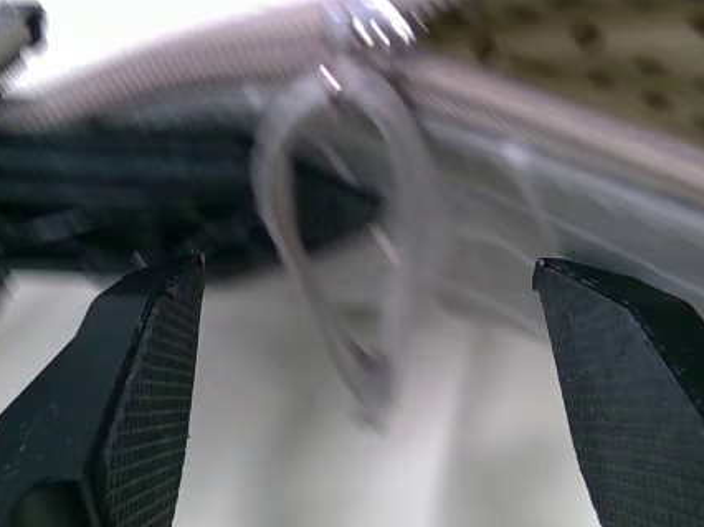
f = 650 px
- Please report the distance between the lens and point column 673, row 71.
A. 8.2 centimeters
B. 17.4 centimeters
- A. 8.2 centimeters
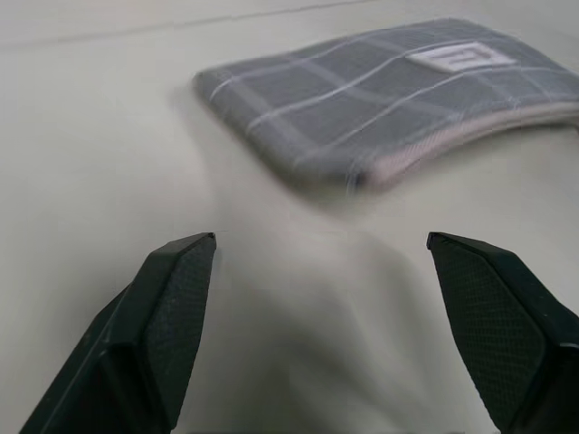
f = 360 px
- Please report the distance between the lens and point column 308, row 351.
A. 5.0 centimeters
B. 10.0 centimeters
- B. 10.0 centimeters
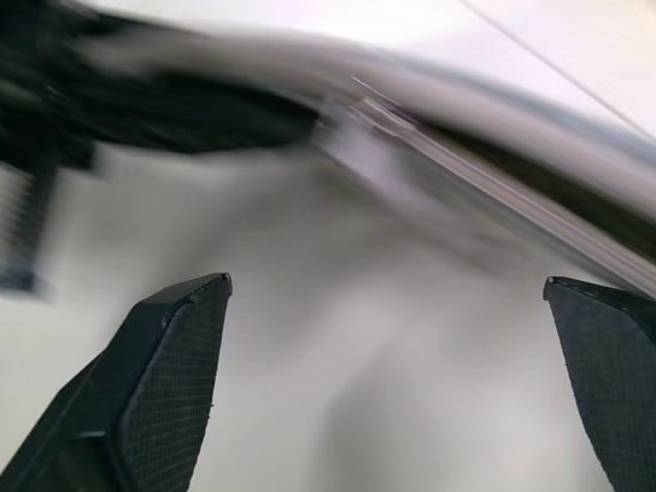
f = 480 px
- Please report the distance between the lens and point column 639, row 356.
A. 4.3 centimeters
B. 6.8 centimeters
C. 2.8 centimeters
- B. 6.8 centimeters
